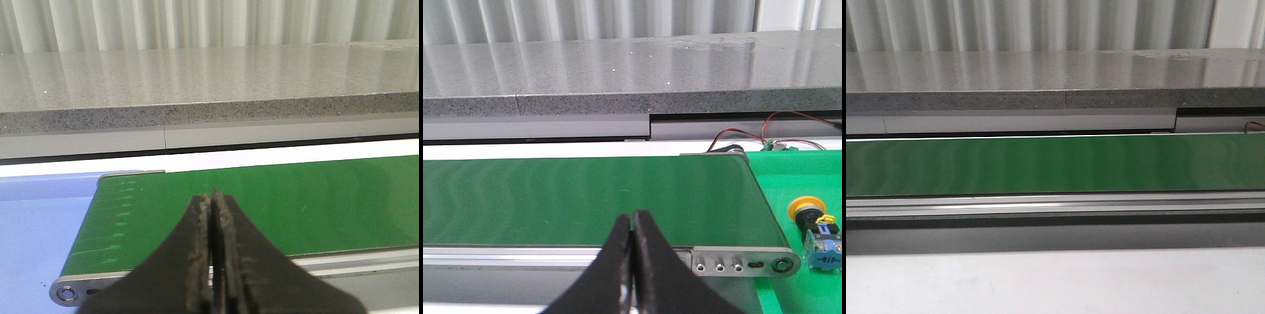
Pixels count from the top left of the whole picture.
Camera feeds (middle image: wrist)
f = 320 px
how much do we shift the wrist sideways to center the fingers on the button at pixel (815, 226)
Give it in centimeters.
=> Roughly 18.1 cm to the right.
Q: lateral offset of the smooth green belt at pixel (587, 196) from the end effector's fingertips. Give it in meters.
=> Looks like 0.047 m to the left.
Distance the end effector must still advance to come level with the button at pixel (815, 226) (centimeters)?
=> That'd be 18.1 cm.
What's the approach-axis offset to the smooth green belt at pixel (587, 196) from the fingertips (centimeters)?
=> 18.9 cm ahead.
